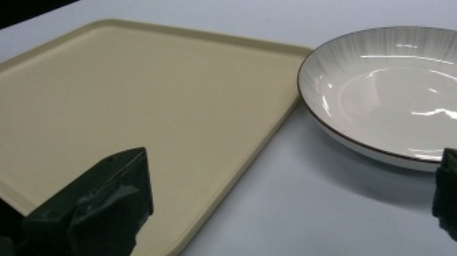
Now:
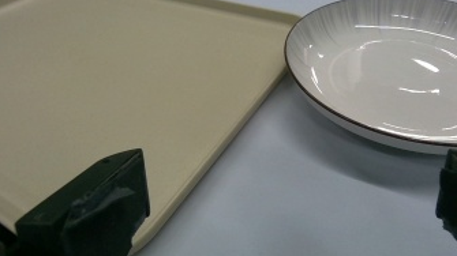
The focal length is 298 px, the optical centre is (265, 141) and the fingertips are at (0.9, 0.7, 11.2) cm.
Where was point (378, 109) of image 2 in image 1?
[384, 131]
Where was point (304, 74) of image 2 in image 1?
[316, 101]
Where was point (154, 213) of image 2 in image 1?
[181, 230]
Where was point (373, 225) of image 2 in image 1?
[382, 239]
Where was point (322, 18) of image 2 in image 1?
[332, 50]
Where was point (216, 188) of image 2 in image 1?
[237, 207]
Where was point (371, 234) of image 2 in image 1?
[381, 248]
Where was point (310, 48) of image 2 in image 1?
[321, 78]
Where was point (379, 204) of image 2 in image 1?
[388, 220]
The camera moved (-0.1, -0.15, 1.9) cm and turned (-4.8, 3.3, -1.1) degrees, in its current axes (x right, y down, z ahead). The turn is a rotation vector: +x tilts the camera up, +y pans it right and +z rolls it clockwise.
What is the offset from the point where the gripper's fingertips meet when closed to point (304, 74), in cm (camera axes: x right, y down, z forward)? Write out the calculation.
Match in image 1: (316, 101)
Lens distortion: small
With the camera's turn undone = (316, 101) rotated by (4.8, -3.3, 1.1) degrees = (300, 77)
Parallax in x = 300 - 304 = -4 px, too small to triangulate
Depth ≈ 22.3 cm
Right of the camera = (x - centre x) × depth / focal length = (304 - 265) × 22.3 / 298 = 2.9 cm
Down from the camera = (y - centre y) × depth / focal length = (74 - 141) × 22.3 / 298 = -5.0 cm
Offset = (right, down, depth) - fingertips = (2.9, -5.0, 22.3) - (0.9, 0.7, 11.2) = (2.0, -5.7, 11.1) cm
Between the fingers? no
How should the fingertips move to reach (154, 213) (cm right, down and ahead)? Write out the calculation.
Match in image 1: (181, 230)
Lens distortion: small, but there's too little parallax to triangulate reliably
Depth ≈ 15.9 cm
Right of the camera = (x - centre x) × depth / focal length = (154 - 265) × 15.9 / 298 = -5.9 cm
Down from the camera = (y - centre y) × depth / focal length = (213 - 141) × 15.9 / 298 = 3.8 cm
Offset = (right, down, depth) - fingertips = (-5.9, 3.8, 15.9) - (0.9, 0.7, 11.2) = (-6.8, 3.1, 4.7) cm
Between the fingers? no
